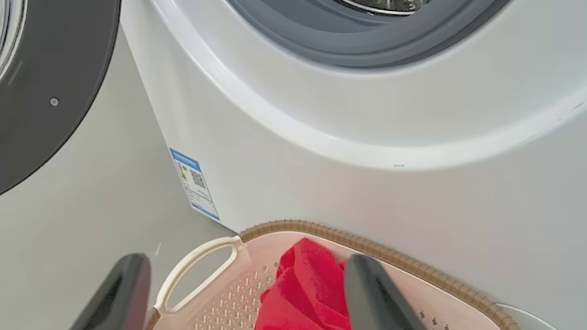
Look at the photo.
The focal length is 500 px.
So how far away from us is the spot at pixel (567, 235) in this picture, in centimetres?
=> About 32.8 centimetres
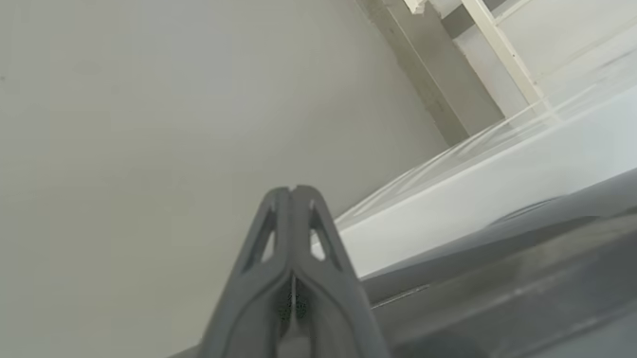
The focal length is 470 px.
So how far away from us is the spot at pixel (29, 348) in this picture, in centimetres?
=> About 56.1 centimetres
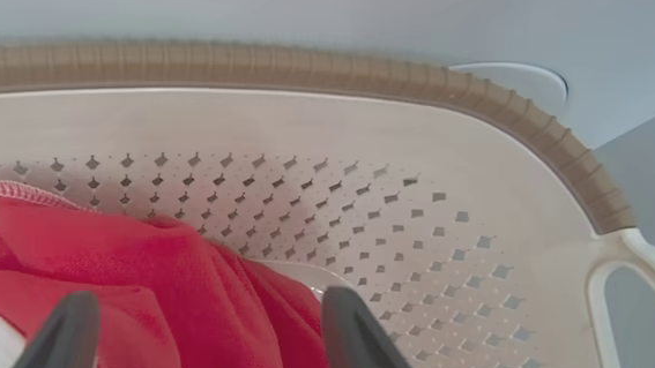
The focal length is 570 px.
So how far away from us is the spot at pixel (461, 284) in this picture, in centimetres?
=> About 21.0 centimetres
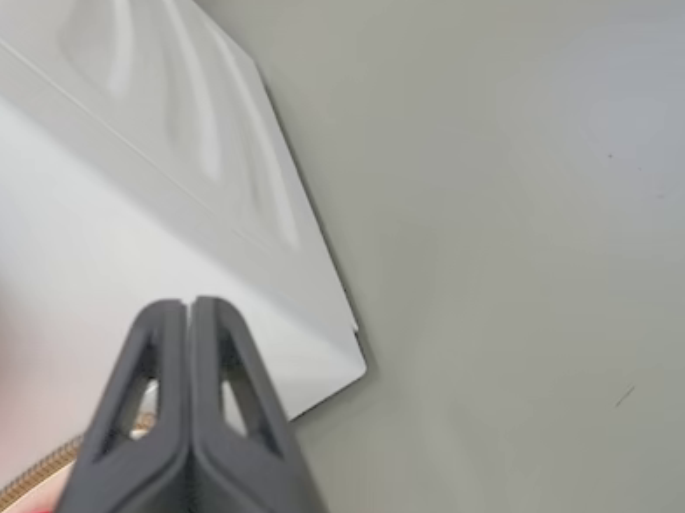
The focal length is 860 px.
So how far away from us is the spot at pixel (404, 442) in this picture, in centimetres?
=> About 58.1 centimetres
